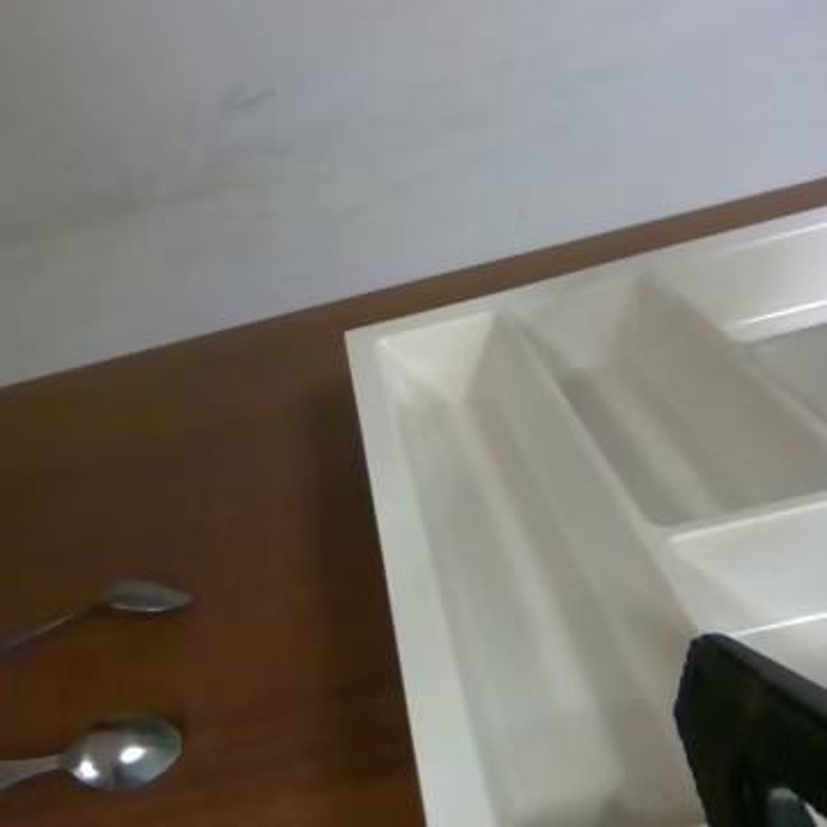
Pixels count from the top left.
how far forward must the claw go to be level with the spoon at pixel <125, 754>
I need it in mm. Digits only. 125
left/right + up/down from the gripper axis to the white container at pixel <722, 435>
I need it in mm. 182 to the right, 90 down
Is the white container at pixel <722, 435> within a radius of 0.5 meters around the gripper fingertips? Yes
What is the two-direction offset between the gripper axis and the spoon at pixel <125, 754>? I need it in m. 0.079 to the left, 0.167 down
